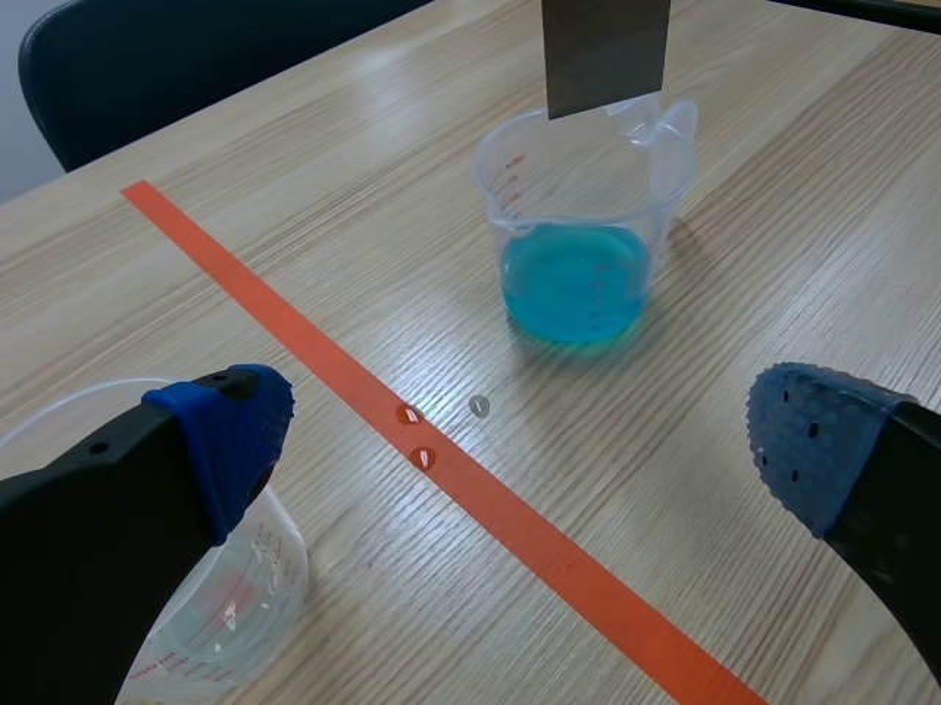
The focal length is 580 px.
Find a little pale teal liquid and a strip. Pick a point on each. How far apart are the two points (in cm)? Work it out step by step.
Little pale teal liquid: at (574, 278), depth ≈ 25.4 cm
Strip: at (612, 608), depth ≈ 21.3 cm
Gap across the image ≈ 12.9 cm
Depth gap = 25.4 − 21.3 = 4.1 cm
Total distance = √(gap across the image² + depth gap²) = √(12.9² + 4.1²) = 13.5 cm
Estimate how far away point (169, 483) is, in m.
0.081
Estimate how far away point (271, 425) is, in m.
0.103
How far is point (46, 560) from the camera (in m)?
0.063
